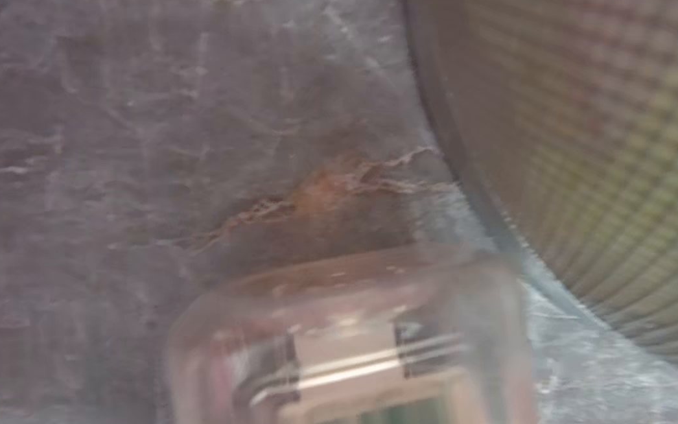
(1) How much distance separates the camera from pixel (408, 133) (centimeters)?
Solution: Roughly 12.1cm from the viewpoint.
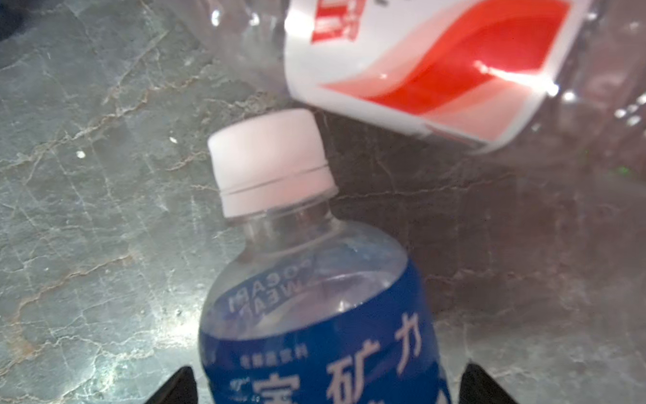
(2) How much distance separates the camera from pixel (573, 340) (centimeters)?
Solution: Roughly 12.5cm from the viewpoint.
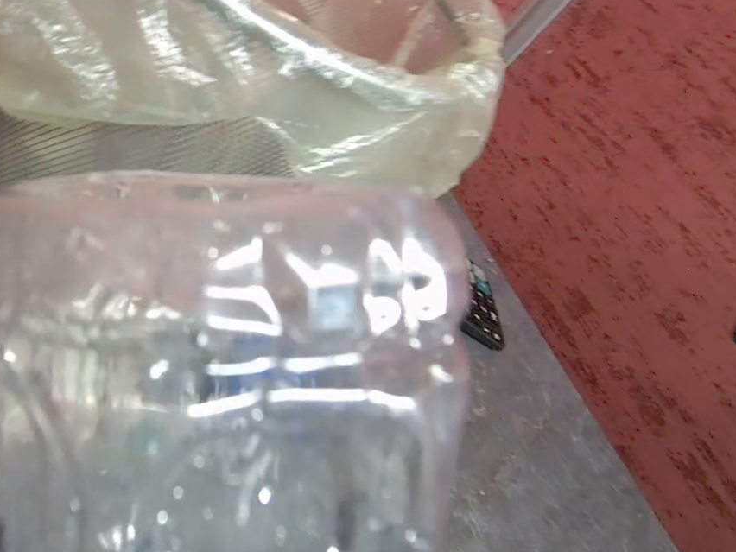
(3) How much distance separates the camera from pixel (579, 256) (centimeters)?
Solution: Roughly 89.6cm from the viewpoint.
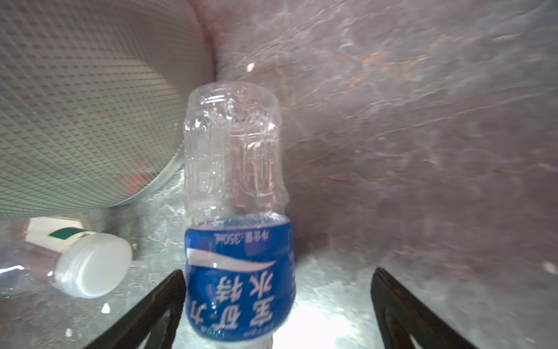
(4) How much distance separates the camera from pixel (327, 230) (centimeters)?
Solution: Roughly 14.2cm from the viewpoint.
